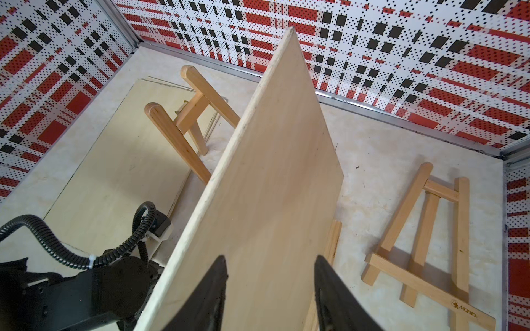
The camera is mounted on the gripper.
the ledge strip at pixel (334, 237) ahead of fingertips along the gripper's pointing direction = 19.3 cm
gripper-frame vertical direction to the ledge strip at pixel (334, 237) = Down
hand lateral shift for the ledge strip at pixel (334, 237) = Right 12.6 cm
